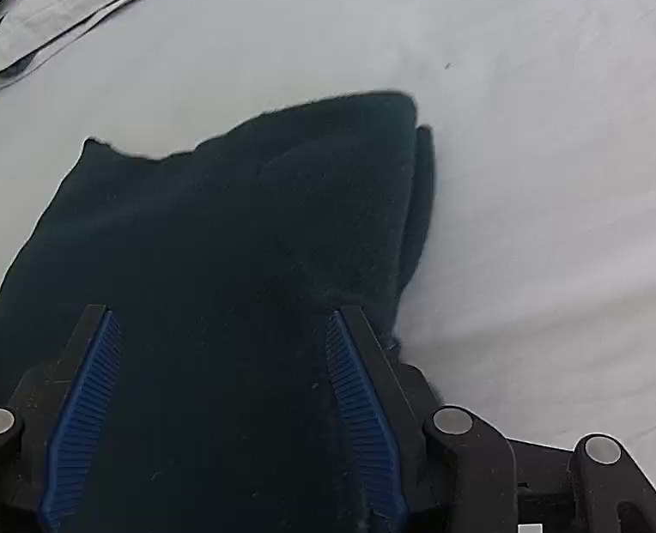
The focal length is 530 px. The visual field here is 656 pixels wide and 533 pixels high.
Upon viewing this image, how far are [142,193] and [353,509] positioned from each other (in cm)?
25.4

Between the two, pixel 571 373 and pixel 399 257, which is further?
pixel 399 257

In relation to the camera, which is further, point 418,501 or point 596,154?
point 596,154

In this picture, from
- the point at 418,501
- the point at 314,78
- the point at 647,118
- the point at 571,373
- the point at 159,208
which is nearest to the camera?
the point at 418,501

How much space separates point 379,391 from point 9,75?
105.5 centimetres

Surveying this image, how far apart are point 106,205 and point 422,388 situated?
0.320 meters

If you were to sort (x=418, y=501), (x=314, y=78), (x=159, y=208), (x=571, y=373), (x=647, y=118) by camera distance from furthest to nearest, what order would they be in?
1. (x=314, y=78)
2. (x=159, y=208)
3. (x=647, y=118)
4. (x=571, y=373)
5. (x=418, y=501)

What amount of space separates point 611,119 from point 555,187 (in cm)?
5.3

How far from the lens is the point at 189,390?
228mm

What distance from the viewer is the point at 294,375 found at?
0.698ft

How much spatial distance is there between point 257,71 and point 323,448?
33.6 centimetres

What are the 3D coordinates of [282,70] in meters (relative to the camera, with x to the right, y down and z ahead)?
(-0.035, -0.158, 0.413)

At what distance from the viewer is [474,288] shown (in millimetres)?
232

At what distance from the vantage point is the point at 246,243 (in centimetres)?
26.0

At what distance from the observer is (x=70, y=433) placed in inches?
3.03

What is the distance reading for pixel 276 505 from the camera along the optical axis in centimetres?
18.7

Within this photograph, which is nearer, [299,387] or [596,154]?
[299,387]

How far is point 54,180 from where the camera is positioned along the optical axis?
0.487 metres

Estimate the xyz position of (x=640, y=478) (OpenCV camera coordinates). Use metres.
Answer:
(0.053, 0.036, 0.072)

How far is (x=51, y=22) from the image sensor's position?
0.791 m

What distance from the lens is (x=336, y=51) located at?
395 mm

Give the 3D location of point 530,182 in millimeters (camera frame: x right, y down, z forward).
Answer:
(101, -38, 249)

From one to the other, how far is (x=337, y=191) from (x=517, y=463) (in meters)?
0.189
